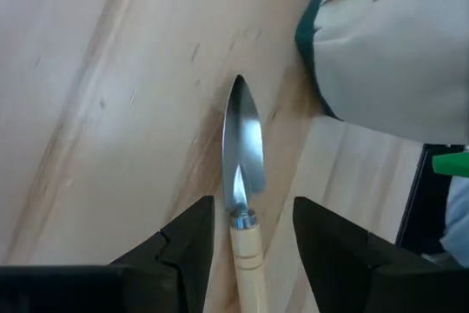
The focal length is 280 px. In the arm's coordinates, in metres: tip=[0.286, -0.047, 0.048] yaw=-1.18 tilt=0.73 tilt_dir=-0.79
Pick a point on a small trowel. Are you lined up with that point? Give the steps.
Small trowel: pixel (242, 188)
Going straight down, the gripper lands at: (194, 190)
Offset right in the picture ≈ 0.026 m
Offset up in the picture ≈ 0.000 m
Picture right, in the arm's axes = (cos(yaw), sin(yaw)) = (cos(-1.18), sin(-1.18)) = (0.381, -0.925)
Picture up, in the arm's axes = (-sin(yaw), cos(yaw)) = (0.925, 0.381)
Move = offset right * picture right + offset up * picture up = 0.026 * (0.381, -0.925) + 0.000 * (0.925, 0.381) = (0.010, -0.024) m
Target = tip + move = (0.286, -0.047) + (0.010, -0.024) = (0.296, -0.071) m
Distance to move = sqrt(0.010^2 + (-0.024)^2) = 0.026 m
Lined up (within 0.02 m)? 0.026 >= 0.02, so no
